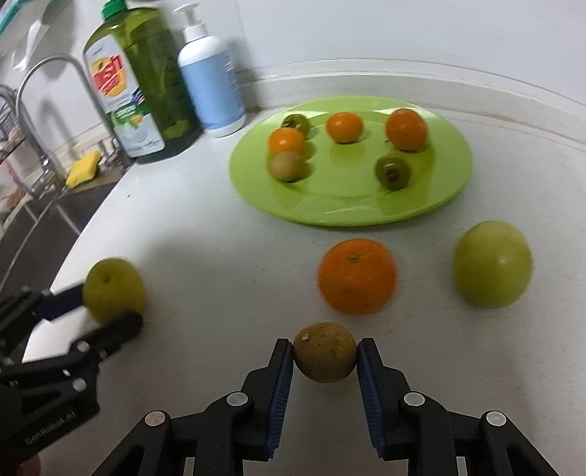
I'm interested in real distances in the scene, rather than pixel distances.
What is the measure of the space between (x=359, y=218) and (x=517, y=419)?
6.09 inches

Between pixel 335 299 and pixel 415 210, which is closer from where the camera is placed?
pixel 335 299

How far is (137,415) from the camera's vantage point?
5.10 inches

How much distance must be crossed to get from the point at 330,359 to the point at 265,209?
119 millimetres

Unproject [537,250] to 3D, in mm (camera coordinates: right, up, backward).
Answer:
(178, -3, -146)

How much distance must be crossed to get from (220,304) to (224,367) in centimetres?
4.3

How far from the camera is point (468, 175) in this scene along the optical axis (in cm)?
18.0

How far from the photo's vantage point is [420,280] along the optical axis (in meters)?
0.155

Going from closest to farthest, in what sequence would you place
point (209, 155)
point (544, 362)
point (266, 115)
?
point (544, 362) → point (209, 155) → point (266, 115)

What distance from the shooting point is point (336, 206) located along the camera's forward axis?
19.3 centimetres

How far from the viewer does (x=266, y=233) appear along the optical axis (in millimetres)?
206

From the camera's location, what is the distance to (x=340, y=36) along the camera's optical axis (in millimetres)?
286

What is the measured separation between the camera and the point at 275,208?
195 mm

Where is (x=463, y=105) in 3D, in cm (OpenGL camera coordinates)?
(21.7, 18.5, -29.0)

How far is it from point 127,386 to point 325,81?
0.385 metres

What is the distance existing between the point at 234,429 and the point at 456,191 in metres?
0.191

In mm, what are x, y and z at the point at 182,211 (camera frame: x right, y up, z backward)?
(-105, 27, -251)

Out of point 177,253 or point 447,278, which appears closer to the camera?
point 447,278

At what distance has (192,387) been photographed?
0.138 m

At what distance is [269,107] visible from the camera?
0.374 metres

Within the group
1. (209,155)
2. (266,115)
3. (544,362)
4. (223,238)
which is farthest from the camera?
(266,115)

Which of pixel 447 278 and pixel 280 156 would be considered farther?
pixel 280 156

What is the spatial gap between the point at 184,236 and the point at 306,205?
10.7 cm
